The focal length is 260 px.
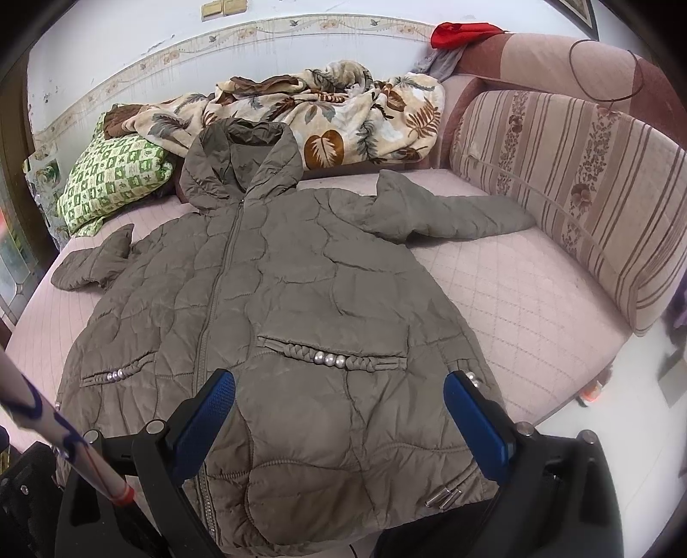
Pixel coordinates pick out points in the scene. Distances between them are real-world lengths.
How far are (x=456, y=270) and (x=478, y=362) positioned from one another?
0.630 ft

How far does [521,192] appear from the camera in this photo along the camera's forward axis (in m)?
0.488

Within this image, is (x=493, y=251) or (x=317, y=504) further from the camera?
(x=493, y=251)

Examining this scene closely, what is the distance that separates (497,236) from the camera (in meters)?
0.439

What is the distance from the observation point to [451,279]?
0.354 metres

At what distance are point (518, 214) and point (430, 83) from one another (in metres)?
0.558

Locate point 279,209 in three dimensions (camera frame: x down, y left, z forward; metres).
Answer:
(-0.166, 0.118, 0.484)

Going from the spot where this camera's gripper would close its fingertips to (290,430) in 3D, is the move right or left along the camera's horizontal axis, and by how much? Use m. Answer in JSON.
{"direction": "left", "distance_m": 0.040}

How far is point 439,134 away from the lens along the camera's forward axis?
68.7 centimetres

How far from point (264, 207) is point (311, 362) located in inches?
14.66

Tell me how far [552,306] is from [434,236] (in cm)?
22.2

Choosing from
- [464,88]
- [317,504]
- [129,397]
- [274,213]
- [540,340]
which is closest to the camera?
[317,504]

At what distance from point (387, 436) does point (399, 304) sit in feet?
0.456

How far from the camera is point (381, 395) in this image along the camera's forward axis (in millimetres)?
209

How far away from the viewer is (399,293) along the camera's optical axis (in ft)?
0.934

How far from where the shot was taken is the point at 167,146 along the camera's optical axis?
0.525 meters

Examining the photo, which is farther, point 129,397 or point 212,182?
point 212,182

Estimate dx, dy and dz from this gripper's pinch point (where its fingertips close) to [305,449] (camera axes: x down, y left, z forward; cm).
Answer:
(8.2, 2.8, 4.9)

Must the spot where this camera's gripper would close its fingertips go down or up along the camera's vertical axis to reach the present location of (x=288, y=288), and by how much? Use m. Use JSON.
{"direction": "up", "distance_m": 0.044}

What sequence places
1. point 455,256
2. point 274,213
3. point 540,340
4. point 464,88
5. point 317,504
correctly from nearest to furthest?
point 317,504 → point 540,340 → point 455,256 → point 274,213 → point 464,88

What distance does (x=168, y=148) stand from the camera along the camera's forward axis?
530 mm

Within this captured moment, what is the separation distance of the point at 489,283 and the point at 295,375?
0.974ft

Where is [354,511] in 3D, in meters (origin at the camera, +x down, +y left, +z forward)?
(0.165, -0.011, 0.151)

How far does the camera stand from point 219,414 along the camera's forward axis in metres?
0.088

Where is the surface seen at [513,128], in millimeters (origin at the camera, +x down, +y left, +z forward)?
(-421, -438, 462)

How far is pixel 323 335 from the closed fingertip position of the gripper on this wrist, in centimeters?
11.7

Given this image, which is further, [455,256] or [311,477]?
[455,256]
